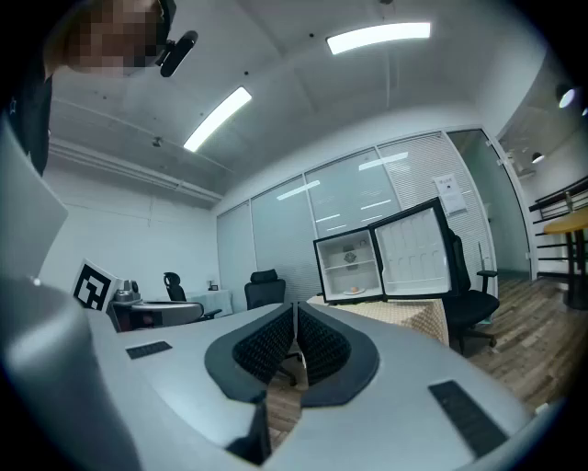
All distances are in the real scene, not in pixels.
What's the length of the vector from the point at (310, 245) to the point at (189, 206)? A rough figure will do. about 2.7 m
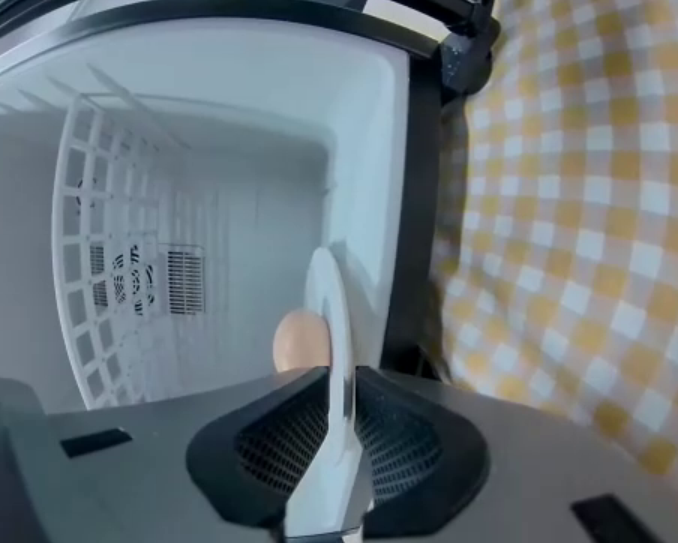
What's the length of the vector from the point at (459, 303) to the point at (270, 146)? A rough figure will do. about 0.2 m
